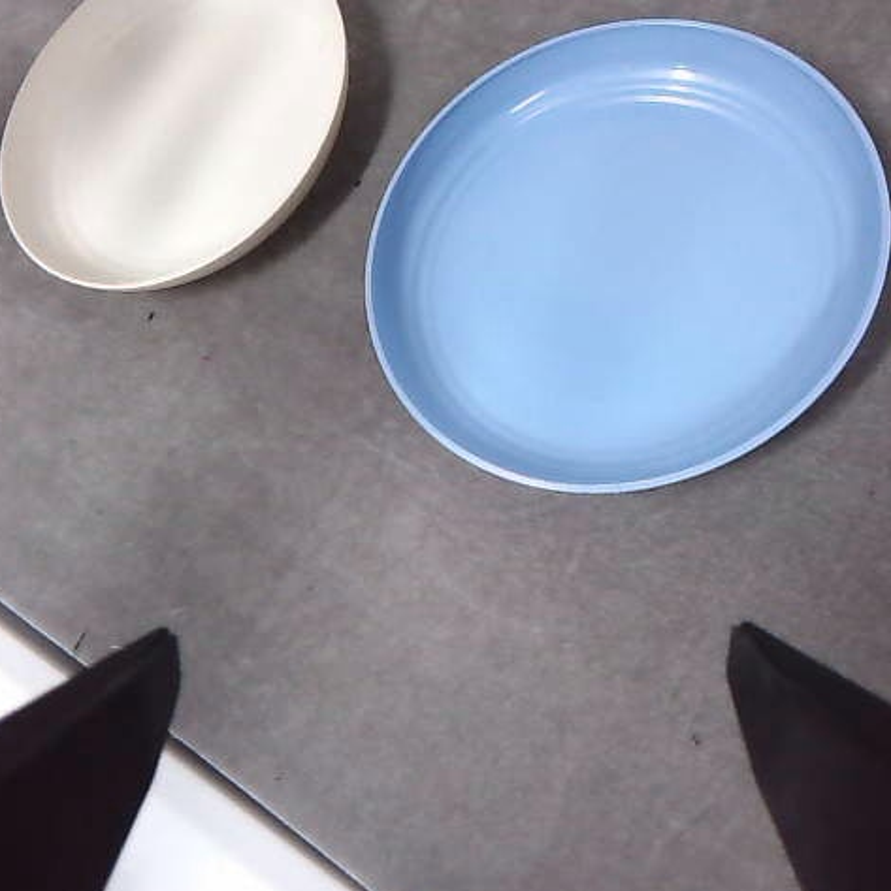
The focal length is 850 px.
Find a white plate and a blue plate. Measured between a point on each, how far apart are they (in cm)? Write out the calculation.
White plate: at (172, 123), depth ≈ 44.4 cm
Blue plate: at (630, 253), depth ≈ 34.7 cm
Gap across the image ≈ 23.6 cm
Depth gap = 44.4 − 34.7 = 9.7 cm
Total distance = √(gap across the image² + depth gap²) = √(23.6² + 9.7²) = 25.5 cm
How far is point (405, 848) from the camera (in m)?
0.316
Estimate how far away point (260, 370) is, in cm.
39.4
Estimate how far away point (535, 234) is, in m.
0.361
